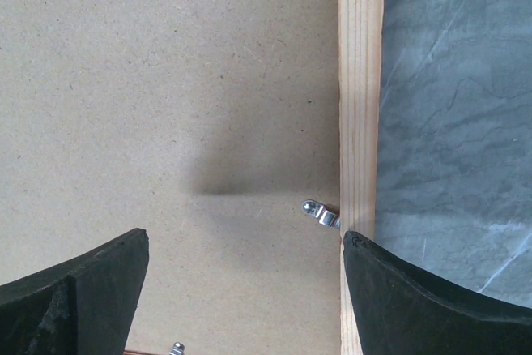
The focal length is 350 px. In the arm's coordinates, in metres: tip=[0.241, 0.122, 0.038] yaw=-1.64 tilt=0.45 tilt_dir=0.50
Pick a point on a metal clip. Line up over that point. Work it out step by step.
Metal clip: pixel (315, 208)
Going straight down, the gripper lands at: (261, 203)
Offset right in the image ≈ 0.027 m
Offset up in the image ≈ 0.002 m
Image right, in the arm's axes = (cos(yaw), sin(yaw)) = (cos(-1.64), sin(-1.64)) = (-0.069, -0.998)
Image up, in the arm's axes = (-sin(yaw), cos(yaw)) = (0.998, -0.069)
Move = offset right × image right + offset up × image up = 0.027 × (-0.069, -0.998) + 0.002 × (0.998, -0.069) = (0.000, -0.027) m
Target = tip + move = (0.241, 0.122) + (0.000, -0.027) = (0.241, 0.095) m
Distance to move = √(0.000² + (-0.027)²) = 0.027 m
Lined up before the move (within 0.02 m)? 0.027 ≥ 0.02, so no
